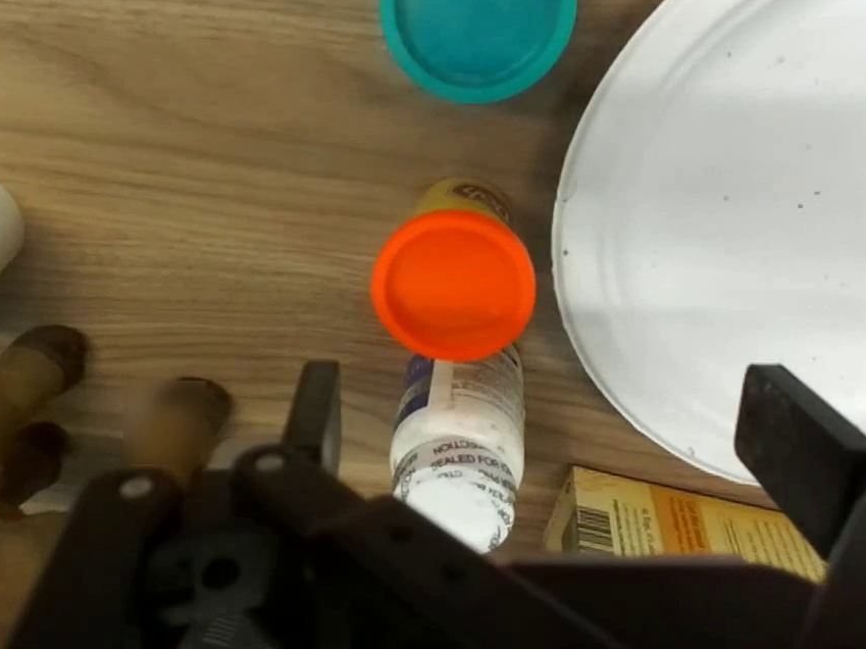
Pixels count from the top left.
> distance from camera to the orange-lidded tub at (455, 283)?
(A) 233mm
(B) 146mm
(A)
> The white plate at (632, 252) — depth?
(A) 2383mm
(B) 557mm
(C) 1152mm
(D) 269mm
(D)
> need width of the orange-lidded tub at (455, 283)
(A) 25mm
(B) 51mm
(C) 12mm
(B)
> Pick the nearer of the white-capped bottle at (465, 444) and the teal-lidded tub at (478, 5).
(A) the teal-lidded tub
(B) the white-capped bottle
(A)
